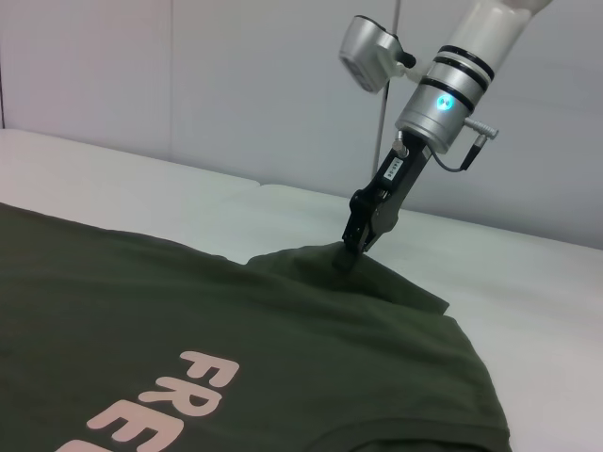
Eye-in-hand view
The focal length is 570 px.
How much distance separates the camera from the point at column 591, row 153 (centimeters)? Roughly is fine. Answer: Approx. 71 centimeters.
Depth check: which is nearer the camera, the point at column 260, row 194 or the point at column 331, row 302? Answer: The point at column 331, row 302.
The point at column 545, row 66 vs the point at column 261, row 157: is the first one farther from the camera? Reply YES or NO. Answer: NO.
